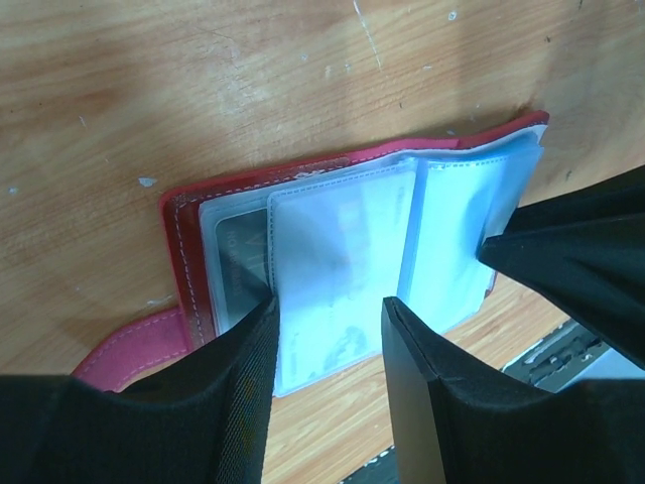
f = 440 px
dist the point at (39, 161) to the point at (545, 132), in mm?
about 189 mm
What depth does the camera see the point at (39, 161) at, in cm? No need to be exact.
about 10 cm
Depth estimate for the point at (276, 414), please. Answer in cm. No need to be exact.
about 20 cm
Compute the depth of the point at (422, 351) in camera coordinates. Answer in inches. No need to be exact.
about 4 in
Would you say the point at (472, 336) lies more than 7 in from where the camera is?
yes
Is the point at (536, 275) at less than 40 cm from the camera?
yes
